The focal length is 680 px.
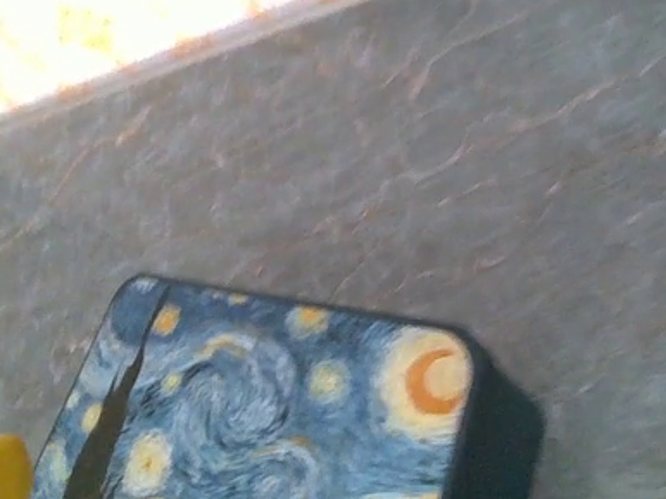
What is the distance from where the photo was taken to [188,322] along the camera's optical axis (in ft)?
0.875

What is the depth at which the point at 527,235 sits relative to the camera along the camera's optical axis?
0.291 metres

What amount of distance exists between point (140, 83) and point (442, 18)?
25.7 cm

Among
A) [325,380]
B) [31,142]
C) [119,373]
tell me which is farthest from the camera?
[31,142]

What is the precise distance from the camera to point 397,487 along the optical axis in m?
0.193

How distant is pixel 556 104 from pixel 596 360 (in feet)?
0.415

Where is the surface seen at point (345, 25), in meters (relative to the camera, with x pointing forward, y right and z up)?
(0.426, 0.008, 0.144)

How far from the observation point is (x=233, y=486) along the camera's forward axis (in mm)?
222

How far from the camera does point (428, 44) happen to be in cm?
37.7

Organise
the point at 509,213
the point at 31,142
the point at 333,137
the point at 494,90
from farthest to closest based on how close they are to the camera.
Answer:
the point at 31,142
the point at 333,137
the point at 494,90
the point at 509,213

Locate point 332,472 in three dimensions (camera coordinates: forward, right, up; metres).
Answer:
(0.206, 0.000, -0.067)

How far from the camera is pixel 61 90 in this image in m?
0.605

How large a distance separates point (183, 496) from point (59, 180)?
0.359m

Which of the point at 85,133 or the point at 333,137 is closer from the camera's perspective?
the point at 333,137

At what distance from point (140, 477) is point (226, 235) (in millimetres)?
173

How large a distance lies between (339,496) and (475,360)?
0.056 metres

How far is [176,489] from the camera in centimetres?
23.4

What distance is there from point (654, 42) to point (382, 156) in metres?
0.144

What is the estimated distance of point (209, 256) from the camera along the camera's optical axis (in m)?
0.393

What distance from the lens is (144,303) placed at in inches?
11.26

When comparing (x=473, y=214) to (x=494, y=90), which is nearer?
(x=473, y=214)

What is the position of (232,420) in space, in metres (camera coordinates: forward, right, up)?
(0.234, -0.034, -0.058)

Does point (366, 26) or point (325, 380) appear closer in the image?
point (325, 380)
